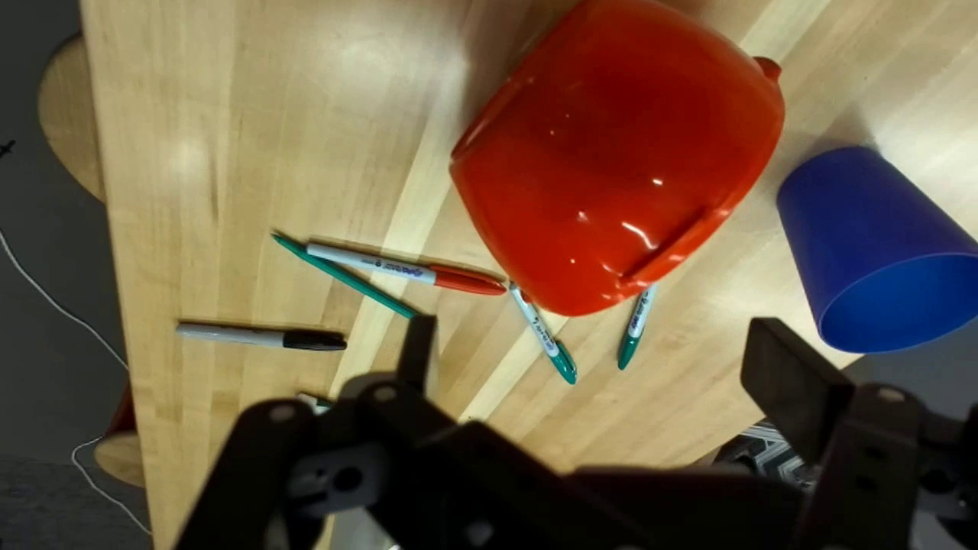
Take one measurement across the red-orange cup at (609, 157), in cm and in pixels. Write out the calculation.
Actual size ≈ 12.3 cm
Endpoints: (513, 279), (711, 30)
Size in pixels = √((711 − 513)² + (279 − 30)²) = 318 px
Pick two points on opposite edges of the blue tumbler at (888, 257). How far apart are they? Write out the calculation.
Actual size ≈ 11.6 cm
Endpoints: (851, 146), (917, 345)
Size in pixels = √((917 − 851)² + (345 − 146)²) = 210 px
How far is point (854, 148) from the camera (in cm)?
32.7
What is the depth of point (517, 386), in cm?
52.7
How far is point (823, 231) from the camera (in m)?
0.299
